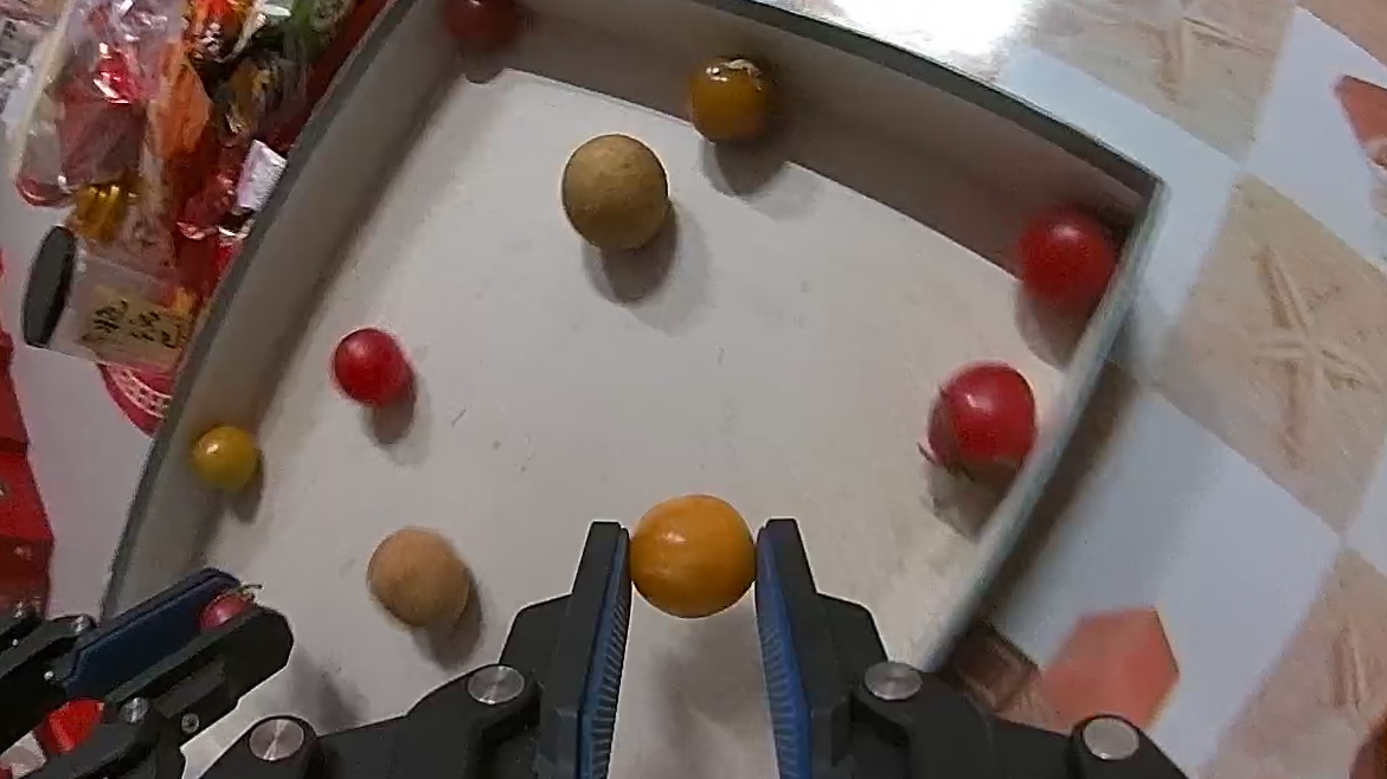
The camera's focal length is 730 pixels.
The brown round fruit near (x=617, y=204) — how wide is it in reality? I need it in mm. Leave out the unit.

24

